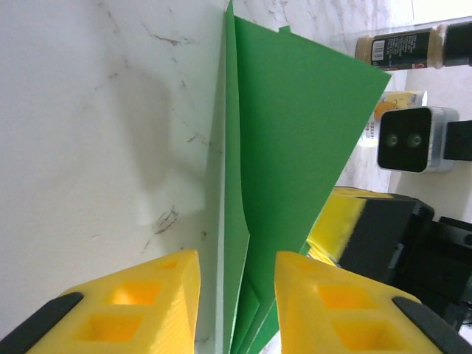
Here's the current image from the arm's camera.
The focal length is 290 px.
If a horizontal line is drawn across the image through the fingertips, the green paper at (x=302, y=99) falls above it.
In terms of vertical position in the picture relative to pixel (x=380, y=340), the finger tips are further up.
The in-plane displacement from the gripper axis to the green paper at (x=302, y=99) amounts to 2.4 cm right and 4.4 cm up.
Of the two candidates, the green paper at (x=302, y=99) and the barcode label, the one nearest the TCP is the green paper.
